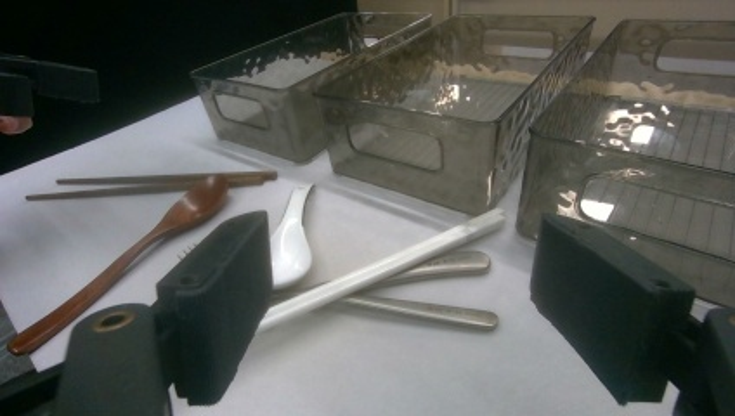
Prompt: Pick the nearer of the spot at pixel (647, 182) and the spot at pixel (326, 179).
Response: The spot at pixel (647, 182)

Prompt: What is the true 3D distance from the spot at pixel (552, 380) to the spot at pixel (647, 182), in m?
Response: ~0.106 meters

Prompt: From where the camera stands, is the spot at pixel (550, 354) or the spot at pixel (174, 323) closer?
Response: The spot at pixel (174, 323)

Prompt: Based on this photo, what's the distance between the spot at pixel (364, 108) and the spot at pixel (174, 323), in m?
Response: ~0.232 meters

Prompt: Which one is farther, camera-wise: the spot at pixel (420, 71) or the spot at pixel (364, 108)?
Response: The spot at pixel (420, 71)

Prompt: how far away is the spot at pixel (552, 380) from the camera in this shot
Measure in m.
Response: ~0.178 meters

